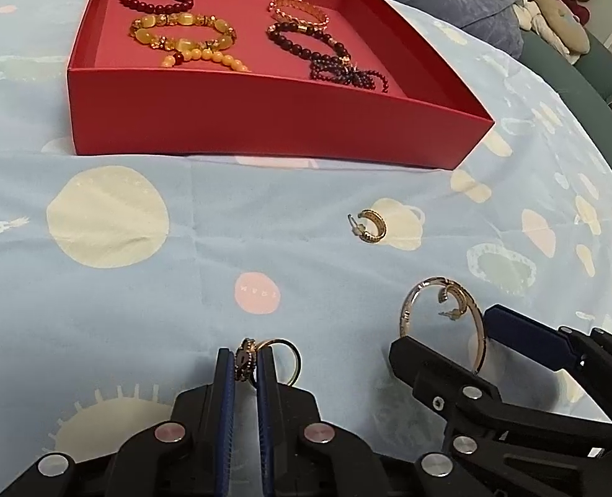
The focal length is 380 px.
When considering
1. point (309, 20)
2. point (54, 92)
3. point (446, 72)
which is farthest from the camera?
point (309, 20)

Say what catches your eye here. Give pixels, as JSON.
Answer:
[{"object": "ring", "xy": [283, 360]}]

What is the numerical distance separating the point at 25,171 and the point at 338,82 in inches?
8.17

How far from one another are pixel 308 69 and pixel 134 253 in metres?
0.195

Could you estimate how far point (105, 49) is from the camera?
201 millimetres

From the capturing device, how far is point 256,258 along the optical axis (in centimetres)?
16.2

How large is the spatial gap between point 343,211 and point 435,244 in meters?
0.059

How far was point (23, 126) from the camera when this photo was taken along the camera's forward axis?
0.150 m

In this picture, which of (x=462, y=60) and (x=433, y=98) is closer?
(x=433, y=98)

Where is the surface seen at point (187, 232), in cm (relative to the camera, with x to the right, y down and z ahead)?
(-5.0, -0.7, 15.5)

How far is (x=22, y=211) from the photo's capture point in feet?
0.425

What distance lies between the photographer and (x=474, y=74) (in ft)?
1.351

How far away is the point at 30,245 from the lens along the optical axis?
0.410ft

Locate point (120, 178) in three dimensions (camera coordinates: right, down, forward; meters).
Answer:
(-0.082, -0.032, 0.155)

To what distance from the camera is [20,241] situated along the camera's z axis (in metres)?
0.124

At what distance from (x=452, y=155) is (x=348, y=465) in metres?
0.220

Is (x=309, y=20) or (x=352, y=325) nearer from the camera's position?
(x=352, y=325)

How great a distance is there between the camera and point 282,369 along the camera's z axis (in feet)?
0.460
